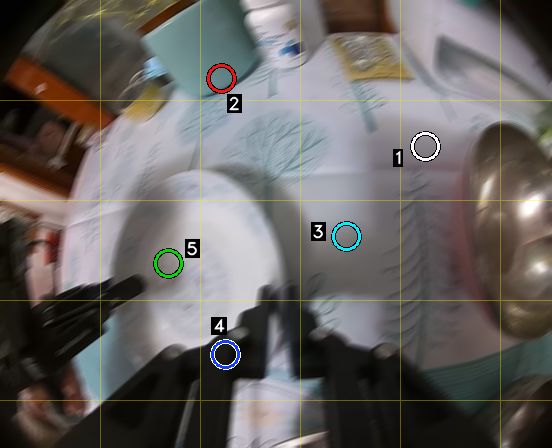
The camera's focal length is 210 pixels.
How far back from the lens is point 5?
17.2 cm
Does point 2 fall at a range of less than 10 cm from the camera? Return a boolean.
false
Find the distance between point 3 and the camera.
13.5 cm
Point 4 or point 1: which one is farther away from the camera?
point 1
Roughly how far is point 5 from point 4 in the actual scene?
13.6 cm
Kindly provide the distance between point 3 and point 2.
22.3 cm
